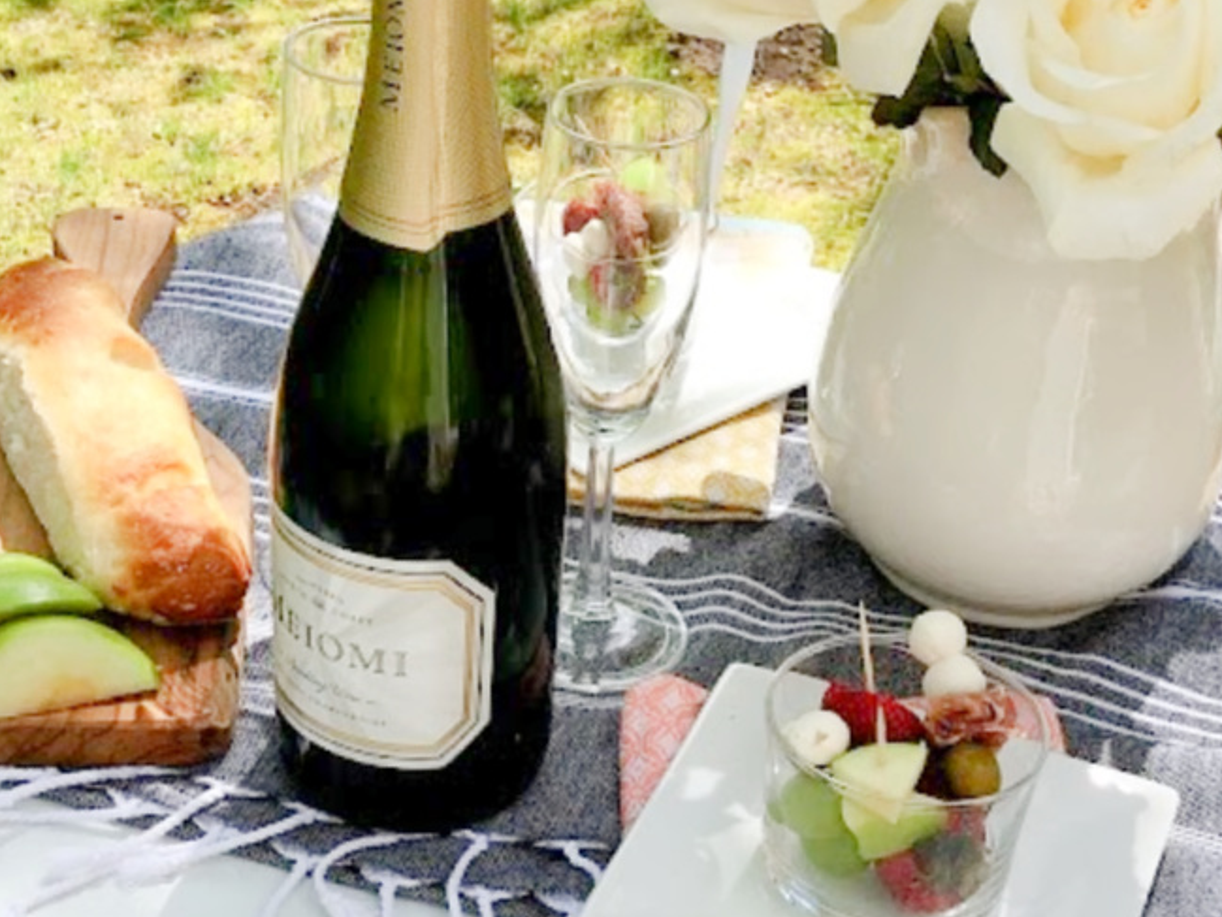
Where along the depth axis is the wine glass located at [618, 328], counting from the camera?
0.927m.
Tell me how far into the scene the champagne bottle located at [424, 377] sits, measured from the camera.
0.907m.
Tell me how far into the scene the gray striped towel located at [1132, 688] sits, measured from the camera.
0.997m.
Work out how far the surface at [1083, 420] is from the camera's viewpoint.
0.947m.
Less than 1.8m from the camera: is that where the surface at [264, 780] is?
Yes.
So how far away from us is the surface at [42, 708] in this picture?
0.936m.
